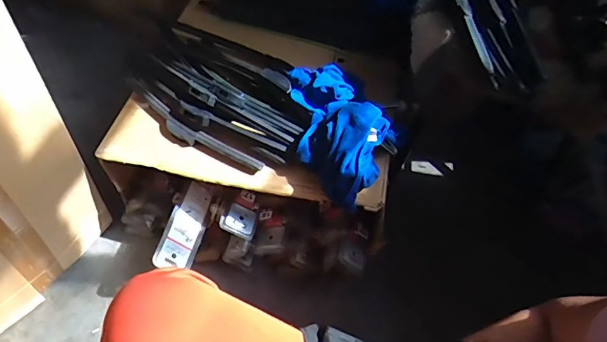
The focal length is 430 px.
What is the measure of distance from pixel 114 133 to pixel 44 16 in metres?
0.84

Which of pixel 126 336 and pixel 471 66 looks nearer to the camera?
pixel 126 336

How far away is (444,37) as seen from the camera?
756 millimetres

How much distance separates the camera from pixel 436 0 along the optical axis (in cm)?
77.5

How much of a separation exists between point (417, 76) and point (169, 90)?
1.594 ft

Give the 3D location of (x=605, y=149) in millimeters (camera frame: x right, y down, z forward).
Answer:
(636, -45, 898)

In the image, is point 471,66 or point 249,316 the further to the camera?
point 471,66

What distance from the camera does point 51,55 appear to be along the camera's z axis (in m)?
1.31

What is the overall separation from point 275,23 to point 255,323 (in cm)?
80.2

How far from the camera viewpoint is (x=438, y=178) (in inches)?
44.33

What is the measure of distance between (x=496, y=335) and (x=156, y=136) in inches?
25.90

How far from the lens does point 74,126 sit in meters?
1.20

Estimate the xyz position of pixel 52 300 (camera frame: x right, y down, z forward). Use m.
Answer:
(-0.493, 0.255, 0.838)

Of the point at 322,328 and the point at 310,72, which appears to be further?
the point at 310,72

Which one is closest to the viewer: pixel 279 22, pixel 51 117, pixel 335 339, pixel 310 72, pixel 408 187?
pixel 335 339

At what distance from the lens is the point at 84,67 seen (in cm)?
128.7

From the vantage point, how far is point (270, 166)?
76.7 centimetres

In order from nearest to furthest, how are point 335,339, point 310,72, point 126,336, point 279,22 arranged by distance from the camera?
1. point 126,336
2. point 335,339
3. point 310,72
4. point 279,22

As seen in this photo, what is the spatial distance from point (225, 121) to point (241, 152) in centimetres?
6.5

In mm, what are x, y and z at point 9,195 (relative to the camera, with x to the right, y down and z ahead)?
(-455, 38, 659)

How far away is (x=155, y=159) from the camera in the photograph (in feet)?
2.55

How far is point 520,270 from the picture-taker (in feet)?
3.96

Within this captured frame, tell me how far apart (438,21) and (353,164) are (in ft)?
1.04
